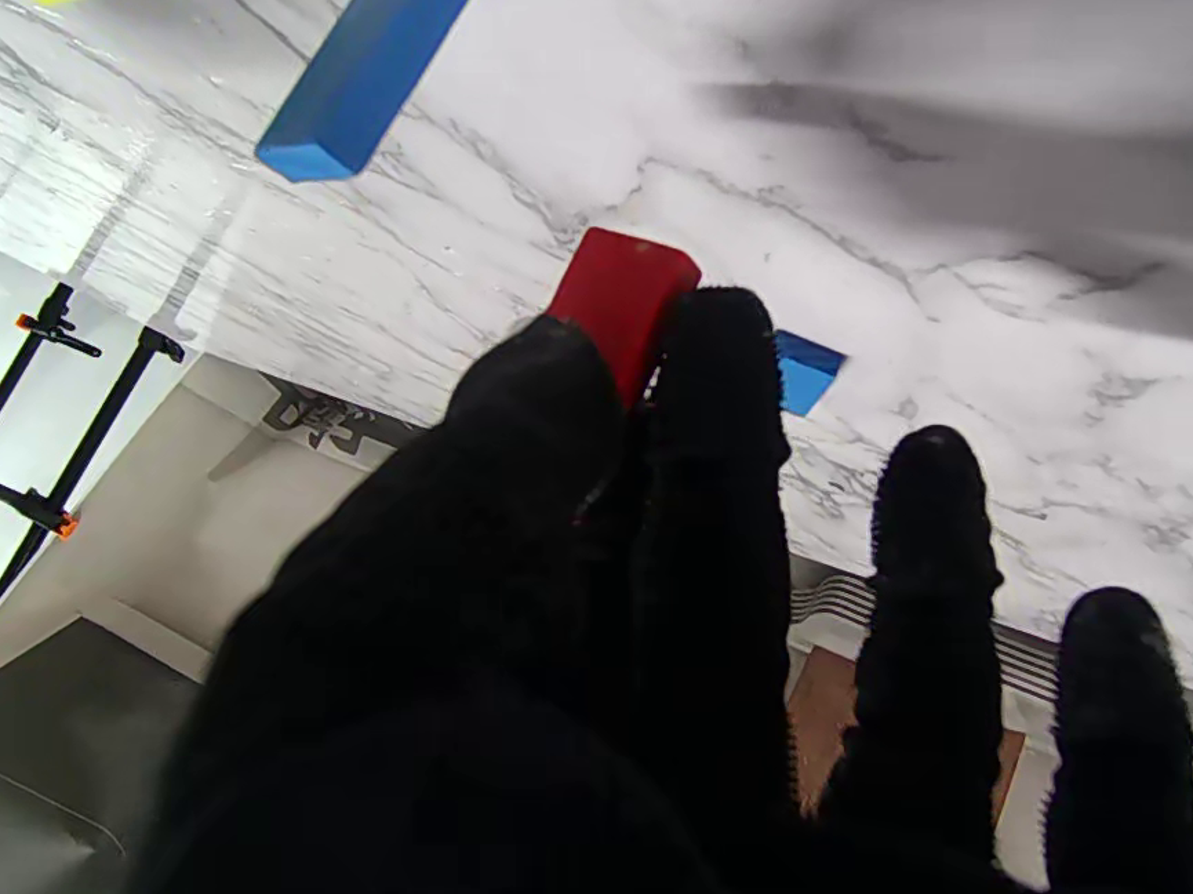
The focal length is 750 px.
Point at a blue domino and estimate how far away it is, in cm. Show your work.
Pixel: (370, 64)
Edge pixels: (341, 16), (425, 69)
Span in the image = sqrt((425 - 341)**2 + (69 - 16)**2) = 99 px
Real span ~ 1.4 cm
Depth = focal length * real span / span in the image = 750 * 1.4 / 99 = 10.6 cm
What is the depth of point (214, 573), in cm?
86.7
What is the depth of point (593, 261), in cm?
11.9
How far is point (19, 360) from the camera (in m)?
1.147
